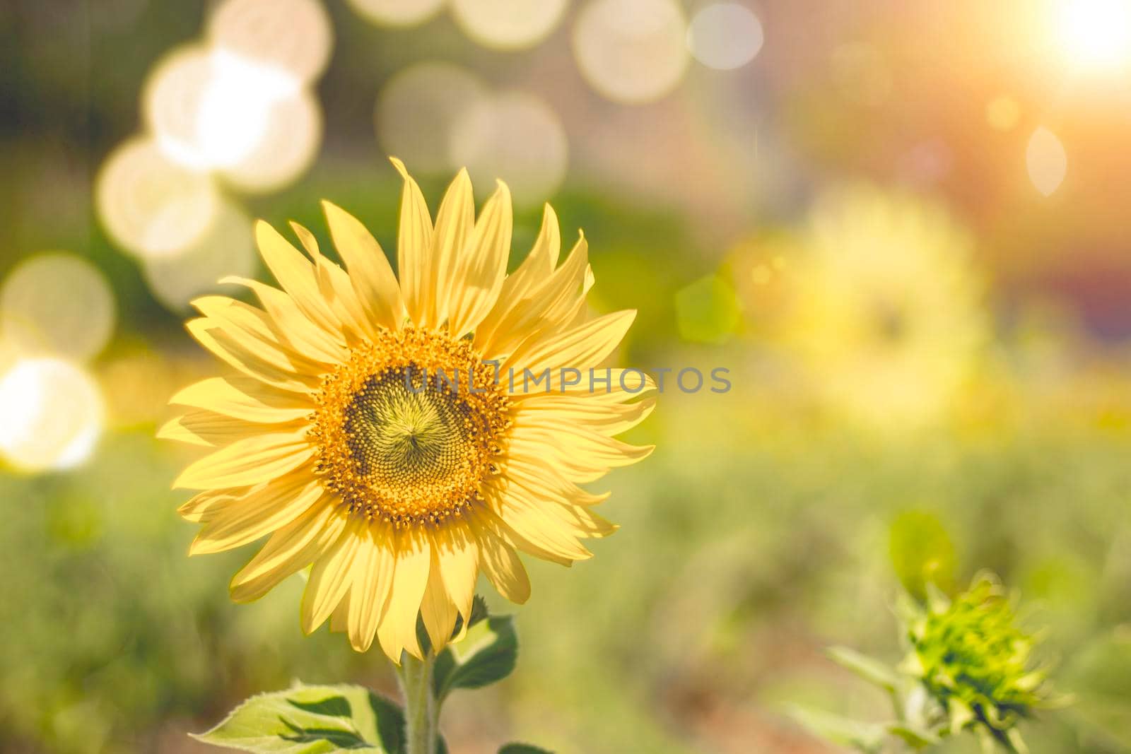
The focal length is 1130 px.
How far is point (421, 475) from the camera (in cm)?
34.2
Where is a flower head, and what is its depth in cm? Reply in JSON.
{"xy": [405, 418], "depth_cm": 35.4}
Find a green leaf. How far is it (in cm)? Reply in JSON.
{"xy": [922, 553], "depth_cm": 42.1}
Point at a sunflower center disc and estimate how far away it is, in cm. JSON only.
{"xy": [410, 429], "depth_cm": 35.3}
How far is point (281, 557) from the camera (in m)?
0.319
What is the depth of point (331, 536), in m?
0.334
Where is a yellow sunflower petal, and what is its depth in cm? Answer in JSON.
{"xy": [416, 252], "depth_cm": 33.6}
